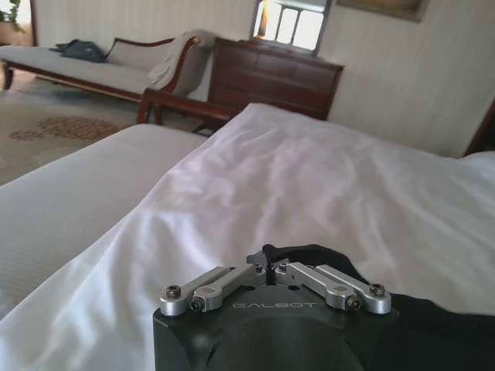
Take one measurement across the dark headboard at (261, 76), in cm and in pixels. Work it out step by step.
Real size ≈ 110.5 cm
Opposite edges: (213, 70), (337, 87)
Apparent size = sqrt((337 - 213)^2 + (87 - 70)^2) = 125 px
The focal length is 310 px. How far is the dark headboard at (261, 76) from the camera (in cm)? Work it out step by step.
Depth = focal length * real size / apparent size = 310 * 110.5 / 125 = 274.0 cm
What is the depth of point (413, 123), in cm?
307.6
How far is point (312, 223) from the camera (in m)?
0.521
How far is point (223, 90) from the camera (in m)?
2.777
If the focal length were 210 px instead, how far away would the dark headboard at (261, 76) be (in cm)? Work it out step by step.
Depth = focal length * real size / apparent size = 210 * 110.5 / 125 = 185.6 cm
